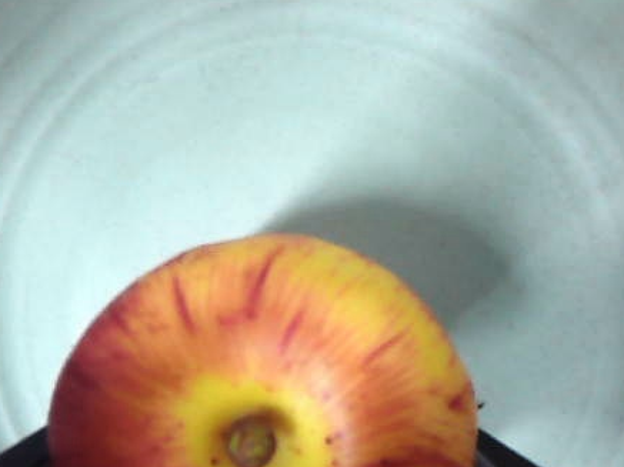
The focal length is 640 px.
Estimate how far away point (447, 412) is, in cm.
9.6
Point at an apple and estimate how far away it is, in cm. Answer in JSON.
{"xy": [262, 424], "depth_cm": 9.6}
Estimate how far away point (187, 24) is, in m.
0.147
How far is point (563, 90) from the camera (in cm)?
13.5
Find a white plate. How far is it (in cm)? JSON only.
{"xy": [490, 124], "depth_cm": 13.9}
